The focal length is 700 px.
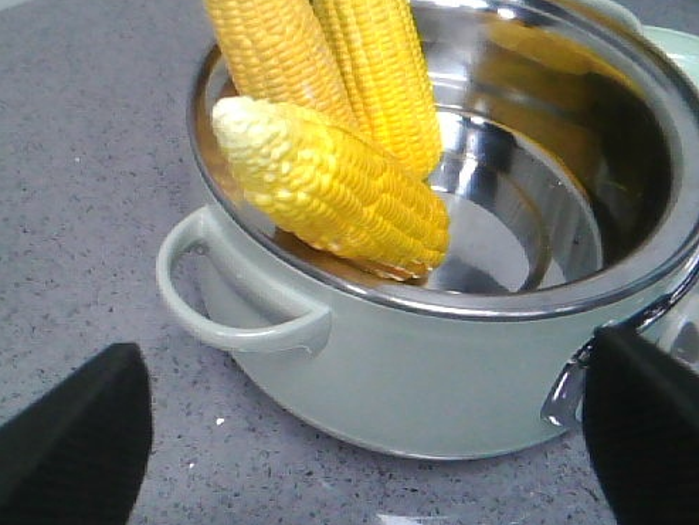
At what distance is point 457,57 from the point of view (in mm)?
409

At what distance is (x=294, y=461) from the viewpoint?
349 mm

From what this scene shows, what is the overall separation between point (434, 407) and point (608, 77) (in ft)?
0.658

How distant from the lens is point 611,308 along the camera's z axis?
0.252 meters

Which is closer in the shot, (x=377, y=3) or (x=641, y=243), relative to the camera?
(x=641, y=243)

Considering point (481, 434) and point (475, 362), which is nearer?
point (475, 362)

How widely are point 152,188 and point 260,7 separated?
20.2cm

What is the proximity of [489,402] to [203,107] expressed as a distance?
17.2 cm

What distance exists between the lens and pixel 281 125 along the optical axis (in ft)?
0.654

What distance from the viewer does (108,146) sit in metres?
0.480

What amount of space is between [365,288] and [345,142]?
5.3 cm

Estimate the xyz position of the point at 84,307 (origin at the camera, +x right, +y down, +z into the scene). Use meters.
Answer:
(-0.146, 0.024, 0.397)

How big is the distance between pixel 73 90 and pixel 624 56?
0.382m

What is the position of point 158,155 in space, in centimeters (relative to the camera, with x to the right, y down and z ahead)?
(-13.0, -7.3, 47.6)

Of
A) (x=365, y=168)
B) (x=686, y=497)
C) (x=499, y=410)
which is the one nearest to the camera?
(x=686, y=497)

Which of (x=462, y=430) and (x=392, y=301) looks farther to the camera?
(x=462, y=430)

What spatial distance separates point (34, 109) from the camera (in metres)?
0.499

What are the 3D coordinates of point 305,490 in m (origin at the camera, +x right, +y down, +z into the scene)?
(-0.020, 0.106, 0.341)

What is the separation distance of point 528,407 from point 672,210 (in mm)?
101

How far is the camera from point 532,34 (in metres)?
0.383

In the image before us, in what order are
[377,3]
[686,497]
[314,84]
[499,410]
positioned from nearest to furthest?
1. [686,497]
2. [499,410]
3. [314,84]
4. [377,3]

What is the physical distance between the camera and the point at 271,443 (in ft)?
1.162

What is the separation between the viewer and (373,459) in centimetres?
35.1
